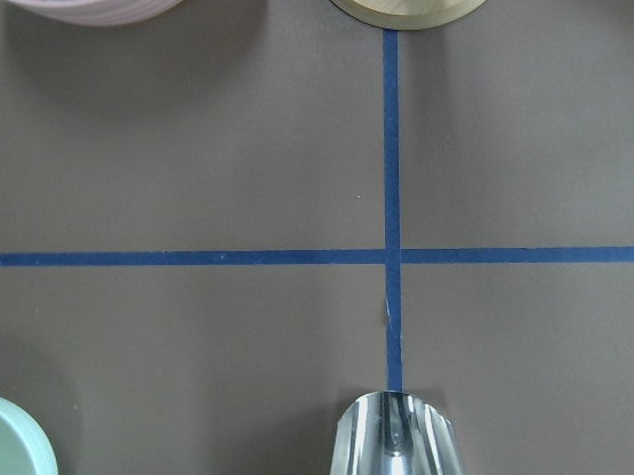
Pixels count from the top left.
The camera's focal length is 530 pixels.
Quick one: depth of the spot at (257, 2)? Measure in m.
About 0.381 m from the camera.
Give the 3D distance separating the spot at (69, 448) and the spot at (102, 368). Measure in m.
Around 0.062 m.
From the spot at (173, 333), how far is the spot at (257, 2)? Measure in m.
Straight line: 0.246 m.
camera to the spot at (173, 333) distance pls
Measure in m.
It's roughly 0.372 m from the lens.
